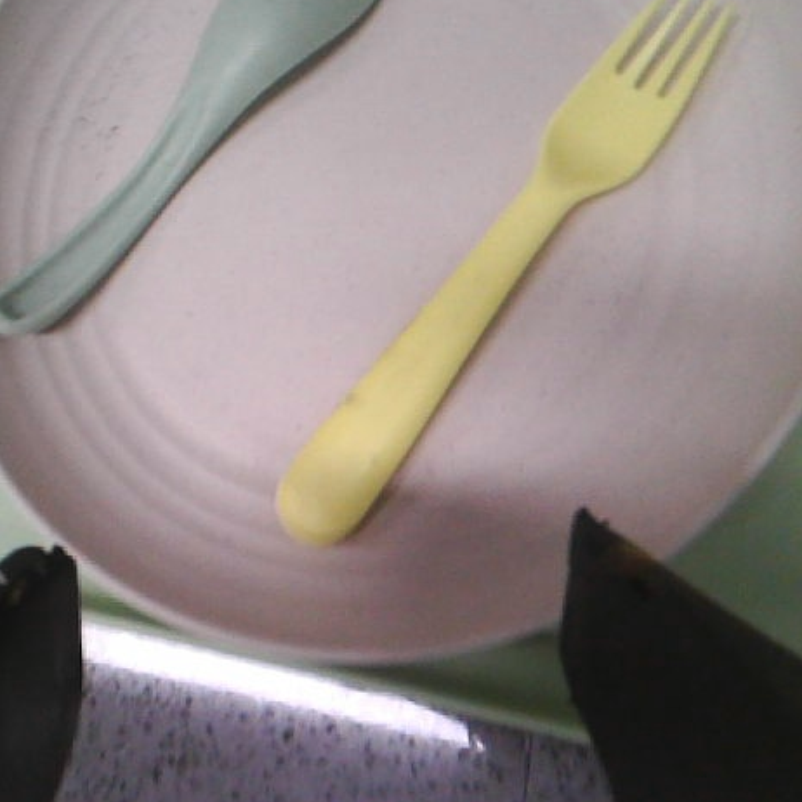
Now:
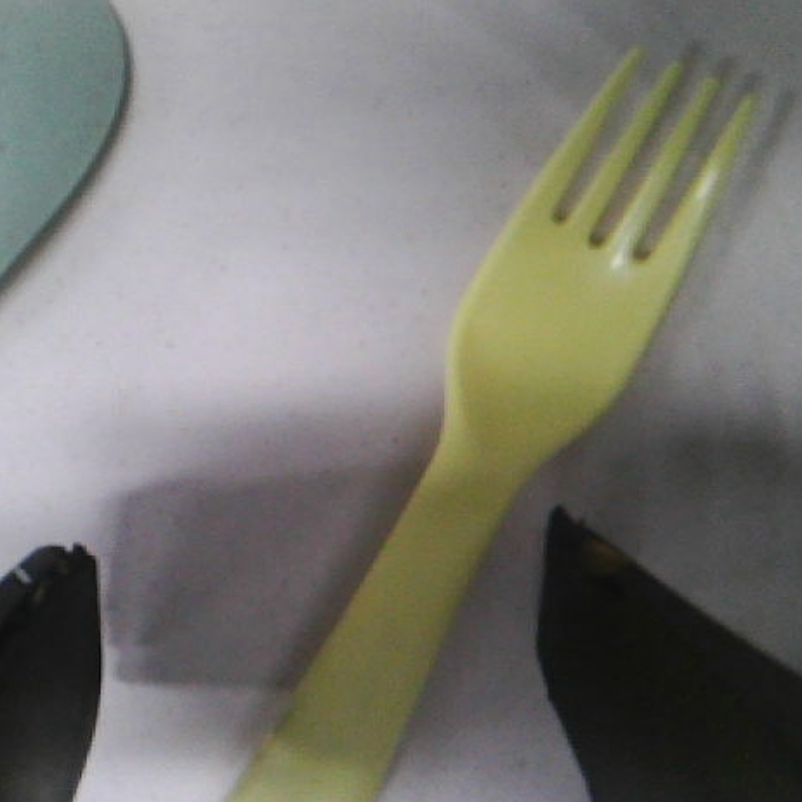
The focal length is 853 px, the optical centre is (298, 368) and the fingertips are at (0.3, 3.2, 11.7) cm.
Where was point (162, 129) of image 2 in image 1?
[400, 8]
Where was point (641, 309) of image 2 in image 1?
[659, 123]
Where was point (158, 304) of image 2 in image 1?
[376, 102]
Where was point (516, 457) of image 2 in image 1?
[571, 195]
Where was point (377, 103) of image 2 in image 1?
[525, 7]
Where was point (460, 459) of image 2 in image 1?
[537, 195]
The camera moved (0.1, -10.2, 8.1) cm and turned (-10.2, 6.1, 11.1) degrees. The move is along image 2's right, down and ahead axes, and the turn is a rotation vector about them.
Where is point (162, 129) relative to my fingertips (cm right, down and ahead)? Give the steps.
Same point in image 1: (400, 8)
Lens distortion: small
With the camera's turn undone = (400, 8) rotated by (10.2, -6.1, -11.1) degrees = (221, -191)
Shift in y = -191 − 129 = -320 px
Pixels from centre = -191 − 368 = -559 px
Depth = (focal length × move down − pixels from centre × move ahead) ÷ shift = (853 × (-10.2) − (-559) × 8.1) ÷ (-320) = (-8700.6 − (-4527.9)) ÷ (-320) = -4172.7 ÷ (-320) = 13.0 cm
Right of the camera = (x − centre x) × depth ÷ focal length = (162 − 298) × 13.0 ÷ 853 = -2.1 cm
Down from the camera = (y − centre y) × depth ÷ focal length = (129 − 368) × 13.0 ÷ 853 = -3.6 cm
From the fingertips = (right, down, depth) − fingertips = (-2.1, -3.6, 13.0) − (0.3, 3.2, 11.7) = (-2.4, -6.8, 1.3) cm
Would the fingertips close on that exact spot? no
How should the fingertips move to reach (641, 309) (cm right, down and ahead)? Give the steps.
Same point in image 1: (659, 123)
Lens distortion: small
With the camera's turn undone = (659, 123) rotated by (10.2, -6.1, -11.1) degrees = (509, -100)
Shift in y = -100 − 309 = -409 px
Pixels from centre = -100 − 368 = -468 px
Depth = (focal length × move down − pixels from centre × move ahead) ÷ shift = (853 × (-10.2) − (-468) × 8.1) ÷ (-409) = (-8700.6 − (-3790.8)) ÷ (-409) = -4909.8 ÷ (-409) = 12.0 cm
Right of the camera = (x − centre x) × depth ÷ focal length = (641 − 298) × 12.0 ÷ 853 = 4.8 cm
Down from the camera = (y − centre y) × depth ÷ focal length = (309 − 368) × 12.0 ÷ 853 = -0.8 cm
From the fingertips = (right, down, depth) − fingertips = (4.8, -0.8, 12.0) − (0.3, 3.2, 11.7) = (4.5, -4.0, 0.3) cm
Would the fingertips close on that exact spot? no
